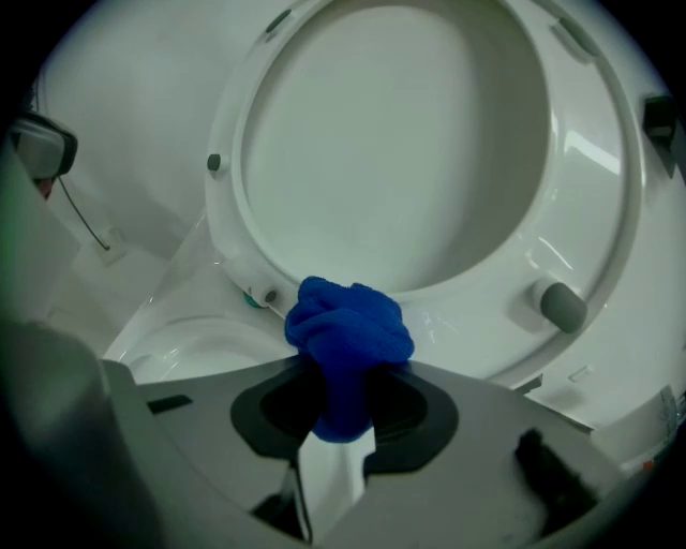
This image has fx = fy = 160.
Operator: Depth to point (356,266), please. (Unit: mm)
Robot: 128 millimetres
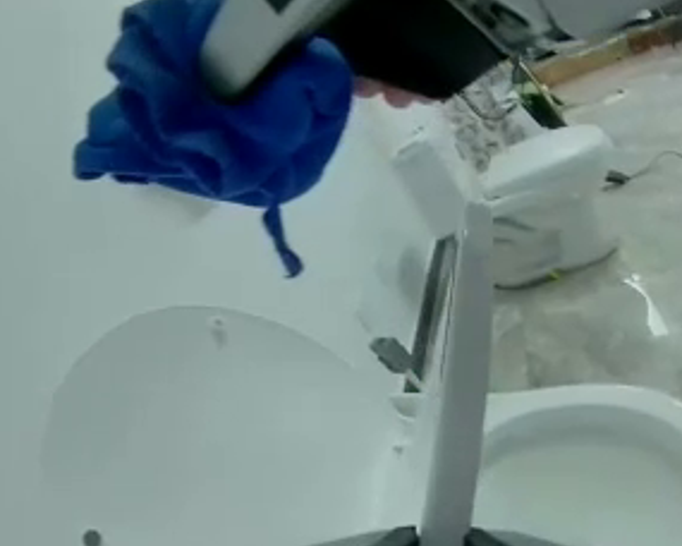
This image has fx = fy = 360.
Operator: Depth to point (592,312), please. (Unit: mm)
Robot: 941 millimetres
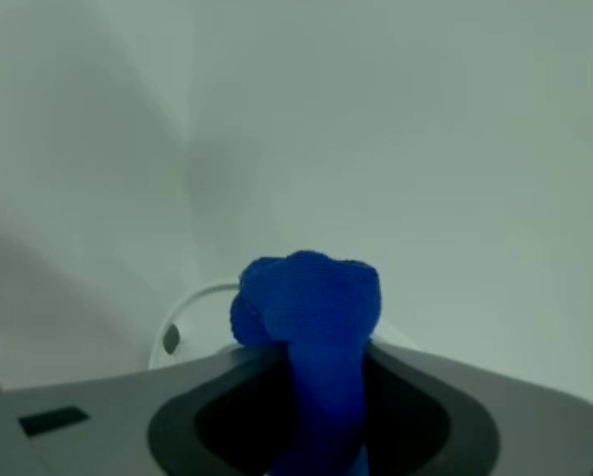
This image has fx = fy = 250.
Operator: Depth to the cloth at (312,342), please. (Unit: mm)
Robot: 87 millimetres
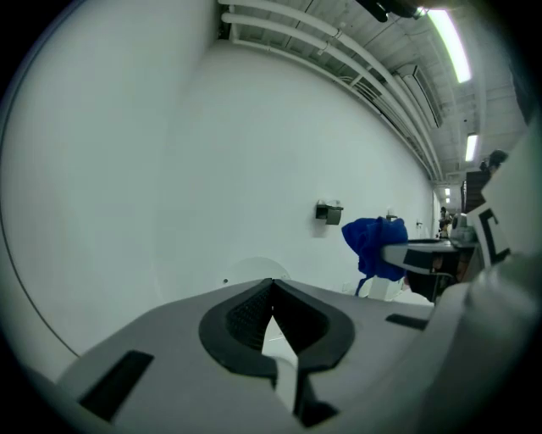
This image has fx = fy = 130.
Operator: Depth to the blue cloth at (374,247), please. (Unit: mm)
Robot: 149 millimetres
